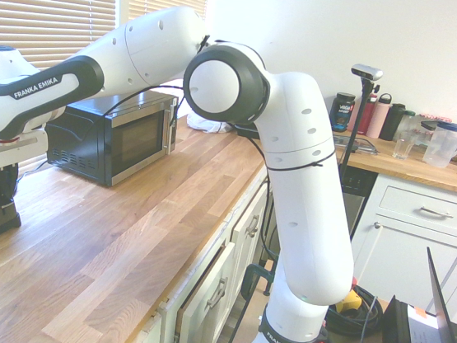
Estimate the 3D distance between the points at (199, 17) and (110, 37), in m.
0.14
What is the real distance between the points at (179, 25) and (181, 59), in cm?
4.7
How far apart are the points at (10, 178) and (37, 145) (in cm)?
9.8
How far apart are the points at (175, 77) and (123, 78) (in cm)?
8.4
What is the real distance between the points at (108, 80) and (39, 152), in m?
0.38
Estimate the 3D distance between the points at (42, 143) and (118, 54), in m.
0.39
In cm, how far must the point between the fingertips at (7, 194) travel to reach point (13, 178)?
5.0
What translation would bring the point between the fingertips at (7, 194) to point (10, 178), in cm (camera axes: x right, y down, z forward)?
2.2, -3.8, -2.8
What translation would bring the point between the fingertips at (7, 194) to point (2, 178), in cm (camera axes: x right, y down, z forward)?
1.4, -3.8, -4.4
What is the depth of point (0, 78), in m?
0.61
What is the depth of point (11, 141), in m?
0.69
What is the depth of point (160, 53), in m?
0.48
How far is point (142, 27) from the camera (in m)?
0.48
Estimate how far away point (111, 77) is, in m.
0.51
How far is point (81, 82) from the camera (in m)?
0.49
